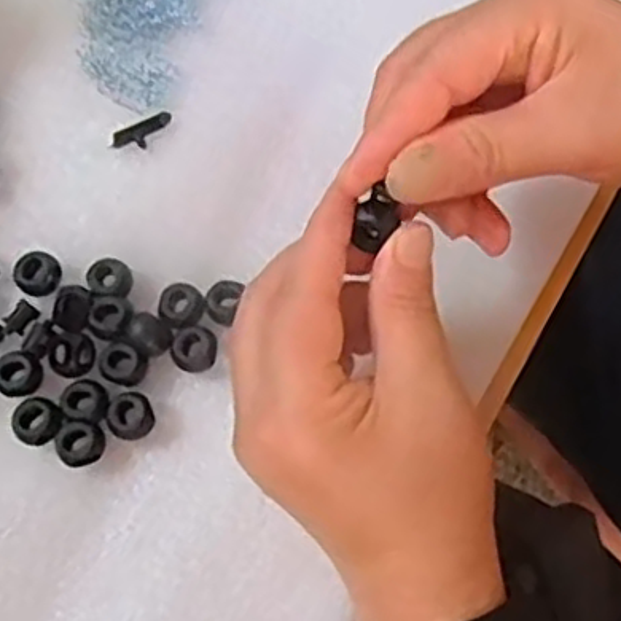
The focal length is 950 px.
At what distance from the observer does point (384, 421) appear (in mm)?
289

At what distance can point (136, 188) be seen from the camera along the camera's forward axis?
400 mm

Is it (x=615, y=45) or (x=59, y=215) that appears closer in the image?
(x=615, y=45)

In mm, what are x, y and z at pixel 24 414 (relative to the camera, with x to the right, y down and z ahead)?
(-107, 39, 362)

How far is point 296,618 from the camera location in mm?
342

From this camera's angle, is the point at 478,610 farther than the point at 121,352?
No

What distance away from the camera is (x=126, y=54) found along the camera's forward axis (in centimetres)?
41.5

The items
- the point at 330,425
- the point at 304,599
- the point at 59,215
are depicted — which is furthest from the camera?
the point at 59,215

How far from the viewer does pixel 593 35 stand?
294 mm

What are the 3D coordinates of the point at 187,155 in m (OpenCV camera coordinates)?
(-0.052, -0.065, 0.403)

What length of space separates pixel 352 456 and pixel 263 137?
0.17 meters

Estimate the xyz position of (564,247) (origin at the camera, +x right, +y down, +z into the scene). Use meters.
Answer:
(0.100, -0.025, 0.372)

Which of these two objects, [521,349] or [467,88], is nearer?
[467,88]

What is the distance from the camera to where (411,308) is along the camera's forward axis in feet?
1.00

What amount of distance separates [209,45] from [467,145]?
163 millimetres

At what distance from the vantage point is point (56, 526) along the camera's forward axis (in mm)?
360

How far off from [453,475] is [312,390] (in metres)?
0.05

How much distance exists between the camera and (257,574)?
13.65 inches

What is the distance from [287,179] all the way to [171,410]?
107 millimetres

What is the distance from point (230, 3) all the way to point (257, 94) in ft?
0.15

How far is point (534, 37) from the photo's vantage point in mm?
291

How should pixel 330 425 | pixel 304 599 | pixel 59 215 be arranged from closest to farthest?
pixel 330 425 → pixel 304 599 → pixel 59 215

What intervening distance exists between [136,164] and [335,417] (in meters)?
0.17
